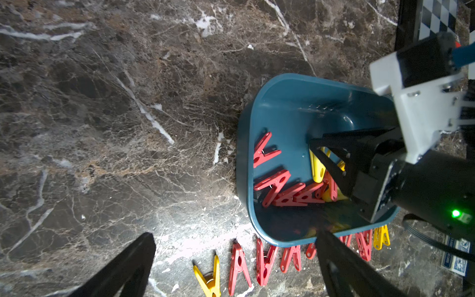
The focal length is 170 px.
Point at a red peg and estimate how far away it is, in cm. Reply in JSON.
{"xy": [289, 255], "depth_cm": 23.4}
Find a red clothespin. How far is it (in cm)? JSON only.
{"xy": [238, 261], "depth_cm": 21.3}
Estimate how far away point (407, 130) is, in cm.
14.0
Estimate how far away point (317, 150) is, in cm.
22.9
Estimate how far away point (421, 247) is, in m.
0.368
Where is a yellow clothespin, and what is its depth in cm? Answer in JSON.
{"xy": [210, 286], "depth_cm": 19.7}
